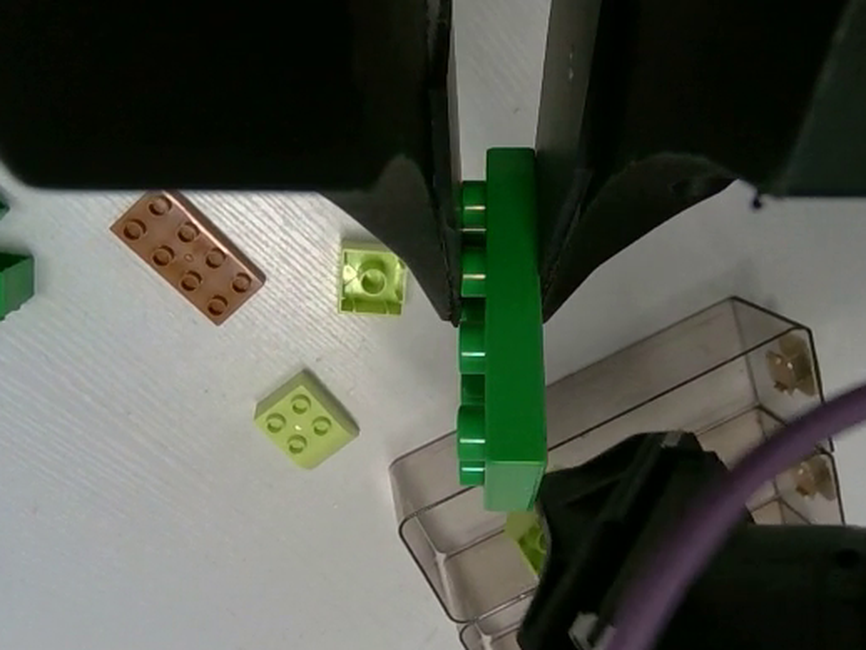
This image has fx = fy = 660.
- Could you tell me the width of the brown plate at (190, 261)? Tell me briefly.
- Maybe 3.3 centimeters.
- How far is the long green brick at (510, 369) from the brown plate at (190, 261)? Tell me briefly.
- Roughly 24.1 centimeters.
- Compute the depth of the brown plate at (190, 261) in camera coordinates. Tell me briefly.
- About 29.9 centimeters from the camera.
